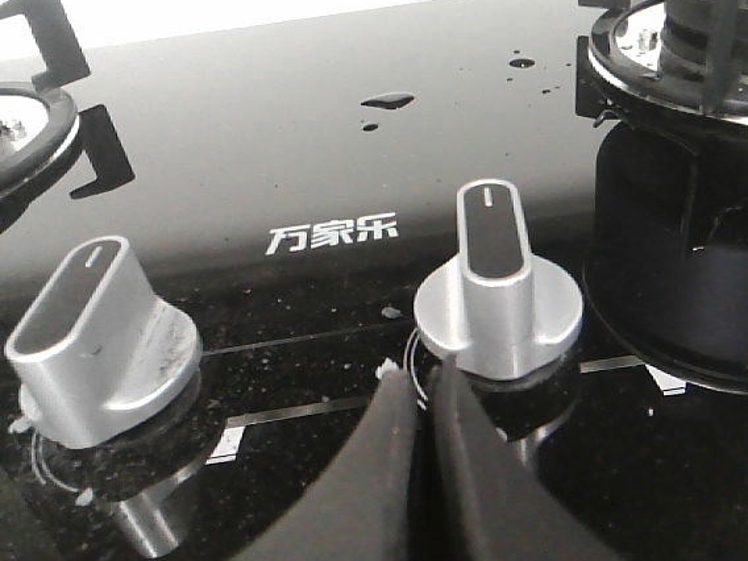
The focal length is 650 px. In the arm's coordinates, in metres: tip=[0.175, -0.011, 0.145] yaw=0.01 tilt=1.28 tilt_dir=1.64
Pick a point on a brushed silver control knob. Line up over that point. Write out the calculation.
Brushed silver control knob: at (100, 353)
Where the gripper would land: (443, 518)
Offset right in the picture ≈ -0.072 m
Offset up in the picture ≈ 0.027 m
Picture right, in the arm's axes = (cos(yaw), sin(yaw)) = (cos(0.01), sin(0.01)) = (1.000, 0.010)
Picture up, in the arm's axes = (-sin(yaw), cos(yaw)) = (-0.010, 1.000)
Move = offset right * picture right + offset up * picture up = -0.072 * (1.000, 0.010) + 0.027 * (-0.010, 1.000) = (-0.072, 0.026) m
Goal = tip + move = (0.175, -0.011) + (-0.072, 0.026) = (0.103, 0.015) m
Distance to move = sqrt((-0.072)^2 + 0.026^2) = 0.077 m
Lined up to begin with (within 0.02 m)? 0.077 >= 0.02, so no
